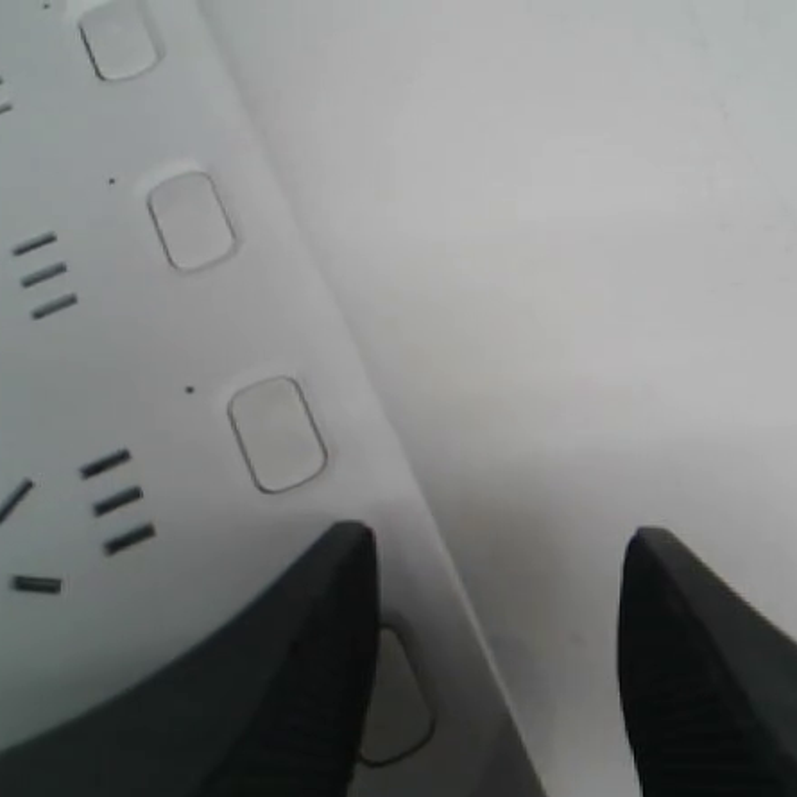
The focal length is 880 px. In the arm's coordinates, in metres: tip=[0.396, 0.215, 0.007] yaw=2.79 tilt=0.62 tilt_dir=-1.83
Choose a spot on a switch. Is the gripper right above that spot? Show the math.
Switch: pixel (276, 430)
Where the gripper would land: (502, 634)
Gap right in the image: about -0.033 m
Gap up in the image: about 0.028 m
Image right, in the arm's axes = (cos(yaw), sin(yaw)) = (cos(2.79), sin(2.79)) = (-0.939, 0.344)
Image up, in the arm's axes = (-sin(yaw), cos(yaw)) = (-0.344, -0.939)
Move = gap right * image right + gap up * image up = -0.033 * (-0.939, 0.344) + 0.028 * (-0.344, -0.939) = (0.021, -0.038) m
New position = tip + move = (0.396, 0.215) + (0.021, -0.038) = (0.417, 0.177) m
Length of the move = sqrt(0.021^2 + (-0.038)^2) = 0.043 m
Lined up (within 0.02 m)? 0.043 >= 0.02, so no
